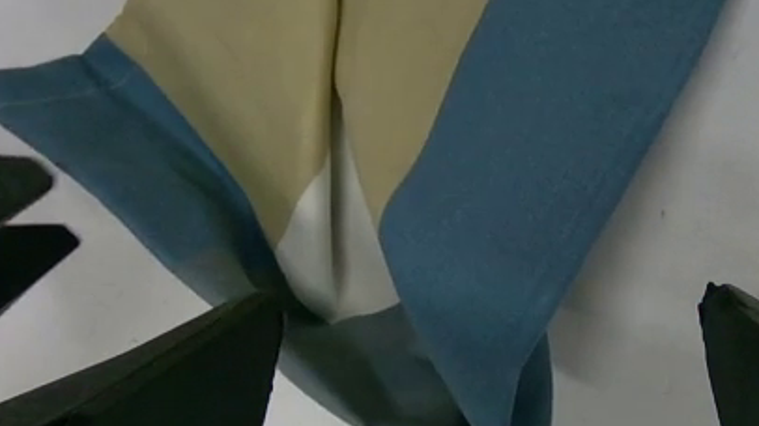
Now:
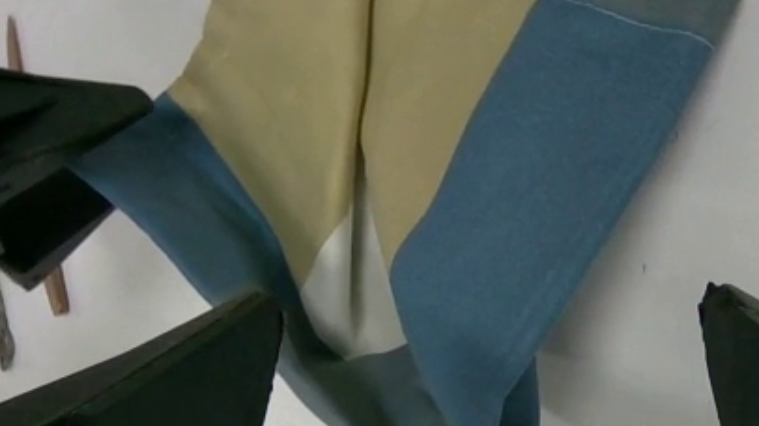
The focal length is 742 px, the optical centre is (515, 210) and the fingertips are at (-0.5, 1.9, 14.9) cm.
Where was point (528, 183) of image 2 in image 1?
[535, 124]
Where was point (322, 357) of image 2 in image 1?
[303, 322]
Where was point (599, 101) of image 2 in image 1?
[613, 28]
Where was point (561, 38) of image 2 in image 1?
out of view
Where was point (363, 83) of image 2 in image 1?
[335, 15]
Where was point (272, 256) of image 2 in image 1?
[239, 213]
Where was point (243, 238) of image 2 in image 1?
[205, 194]
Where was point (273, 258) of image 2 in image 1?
[241, 215]
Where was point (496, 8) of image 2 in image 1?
out of view
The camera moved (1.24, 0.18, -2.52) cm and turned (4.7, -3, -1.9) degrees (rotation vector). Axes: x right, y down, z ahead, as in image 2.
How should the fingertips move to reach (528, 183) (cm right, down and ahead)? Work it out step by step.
Same point in image 1: (535, 124)
Lens distortion: small
With the camera's turn undone = (535, 124) rotated by (-4.7, 3, 1.9) degrees = (576, 186)
Disparity in x = 576 - 528 = 48 px
Pixels from centre = 576 - 515 = 61 px
Depth = (focal length · move right - pixels from centre · move ahead) / disparity = (742 · 1.24 - 61 · (-2.52)) / 48 = (920.08 - (-153.72)) / 48 = 1073.8 / 48 = 22.4 cm
Right of the camera = (x - centre x) · depth / focal length = (528 - 515) · 22.4 / 742 = 0.4 cm
Down from the camera = (y - centre y) · depth / focal length = (183 - 210) · 22.4 / 742 = -0.8 cm
Offset = (right, down, depth) - fingertips = (0.4, -0.8, 22.4) - (-0.5, 1.9, 14.9) = (0.9, -2.7, 7.5) cm
Is that point where the fingertips would close? no
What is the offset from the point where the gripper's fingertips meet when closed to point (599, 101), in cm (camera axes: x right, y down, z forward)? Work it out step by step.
Same point in image 1: (613, 28)
Lens distortion: small
With the camera's turn undone = (613, 28) rotated by (-4.7, 3, 1.9) degrees = (656, 94)
Disparity in x = 656 - 599 = 57 px
Pixels from centre = 656 - 515 = 141 px
Depth = (focal length · move right - pixels from centre · move ahead) / disparity = (742 · 1.24 - 141 · (-2.52)) / 57 = (920.08 - (-355.32)) / 57 = 1275.4 / 57 = 22.4 cm
Right of the camera = (x - centre x) · depth / focal length = (599 - 515) · 22.4 / 742 = 2.5 cm
Down from the camera = (y - centre y) · depth / focal length = (101 - 210) · 22.4 / 742 = -3.3 cm
Offset = (right, down, depth) - fingertips = (2.5, -3.3, 22.4) - (-0.5, 1.9, 14.9) = (3.0, -5.2, 7.5) cm
Is that point where the fingertips would close? no
